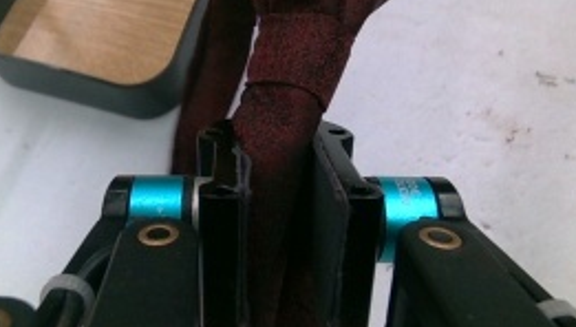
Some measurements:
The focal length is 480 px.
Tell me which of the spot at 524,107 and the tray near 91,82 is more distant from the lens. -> The spot at 524,107.
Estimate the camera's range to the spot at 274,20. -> About 0.089 m.
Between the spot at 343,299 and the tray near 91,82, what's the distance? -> About 0.141 m.
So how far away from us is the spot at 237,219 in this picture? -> About 0.076 m.
